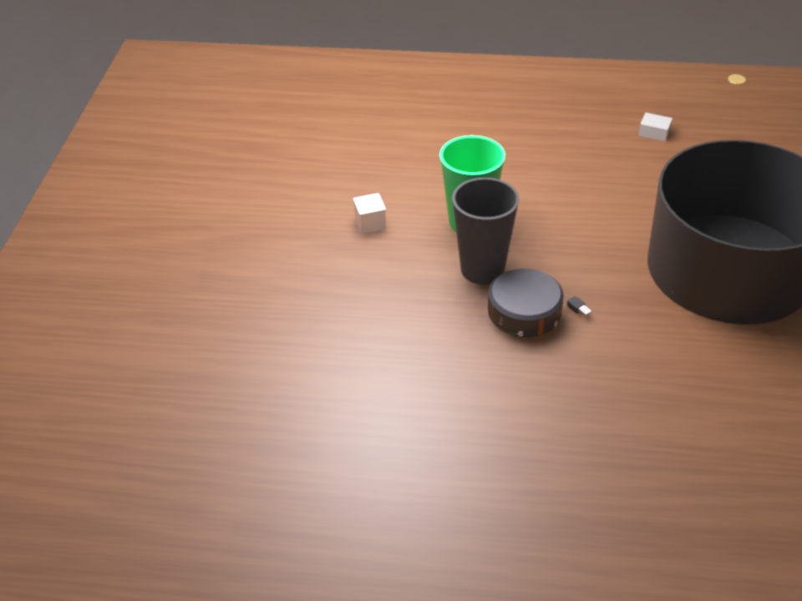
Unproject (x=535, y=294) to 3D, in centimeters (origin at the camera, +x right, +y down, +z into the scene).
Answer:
(15.2, -0.7, 118.7)

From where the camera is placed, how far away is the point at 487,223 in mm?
1172

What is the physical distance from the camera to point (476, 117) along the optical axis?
1502 millimetres

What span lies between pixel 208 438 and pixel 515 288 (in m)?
0.380

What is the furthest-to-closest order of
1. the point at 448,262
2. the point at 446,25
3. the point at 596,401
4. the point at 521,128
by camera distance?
the point at 446,25, the point at 521,128, the point at 448,262, the point at 596,401

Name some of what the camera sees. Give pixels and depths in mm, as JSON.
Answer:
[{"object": "plug", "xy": [578, 306], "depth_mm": 1207}, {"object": "can", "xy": [525, 302], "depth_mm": 1178}]

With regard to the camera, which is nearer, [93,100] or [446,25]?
[93,100]

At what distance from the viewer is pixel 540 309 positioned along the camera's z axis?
3.838 ft

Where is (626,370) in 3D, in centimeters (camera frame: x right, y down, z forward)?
(24.6, 7.6, 114.9)

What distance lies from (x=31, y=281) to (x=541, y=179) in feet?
2.165

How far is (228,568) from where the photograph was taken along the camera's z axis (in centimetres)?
98.3

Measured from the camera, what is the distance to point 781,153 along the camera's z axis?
124.2 cm

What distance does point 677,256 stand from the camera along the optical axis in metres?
1.181

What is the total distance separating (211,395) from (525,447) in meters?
0.341

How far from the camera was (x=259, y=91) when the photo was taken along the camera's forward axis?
1.564 metres

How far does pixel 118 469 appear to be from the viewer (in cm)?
106.8

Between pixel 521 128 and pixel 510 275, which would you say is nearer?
pixel 510 275

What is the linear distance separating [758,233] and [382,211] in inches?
18.37
